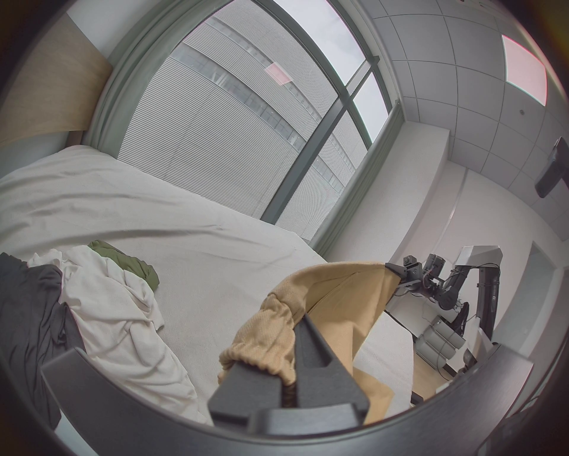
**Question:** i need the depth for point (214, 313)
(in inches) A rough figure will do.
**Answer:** 11 inches.

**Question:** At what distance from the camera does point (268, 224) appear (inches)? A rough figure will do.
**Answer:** 55 inches.

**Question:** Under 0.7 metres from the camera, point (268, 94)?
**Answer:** No.

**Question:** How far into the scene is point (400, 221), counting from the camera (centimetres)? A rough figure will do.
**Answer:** 169 centimetres.

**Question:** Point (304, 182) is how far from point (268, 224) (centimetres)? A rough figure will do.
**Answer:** 59 centimetres.

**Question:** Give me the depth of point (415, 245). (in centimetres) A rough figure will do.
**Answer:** 198 centimetres.

